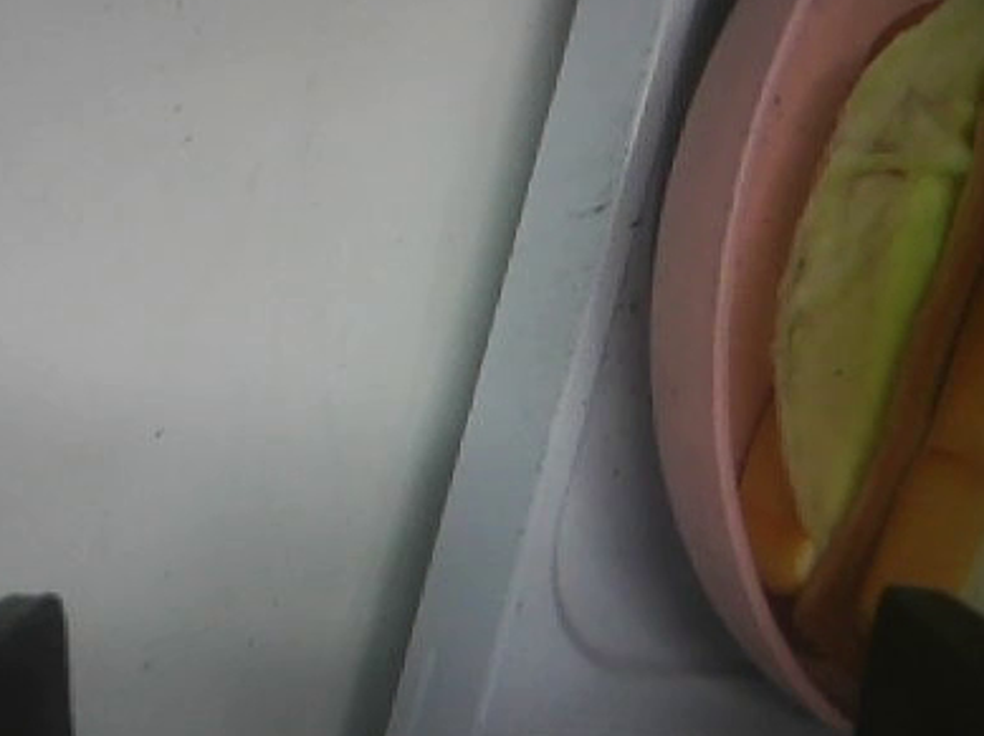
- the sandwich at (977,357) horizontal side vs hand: right
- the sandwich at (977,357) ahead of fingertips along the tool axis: 134 mm
